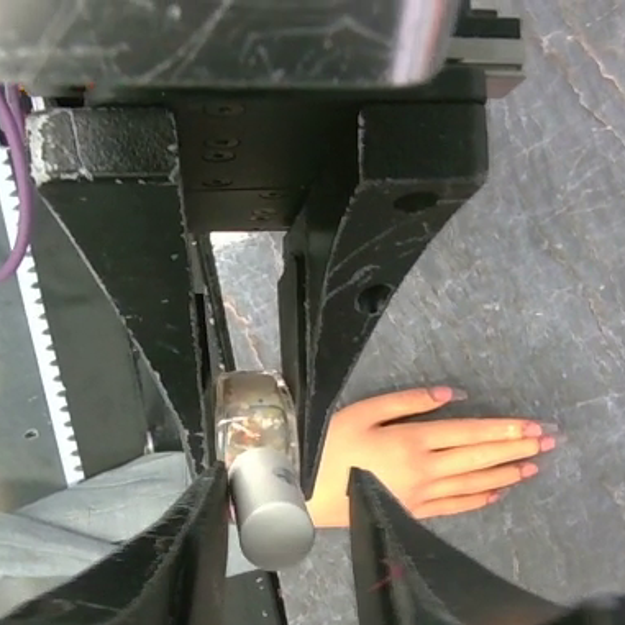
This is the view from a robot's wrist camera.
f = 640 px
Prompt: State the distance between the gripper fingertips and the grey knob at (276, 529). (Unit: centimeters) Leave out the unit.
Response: 2.0

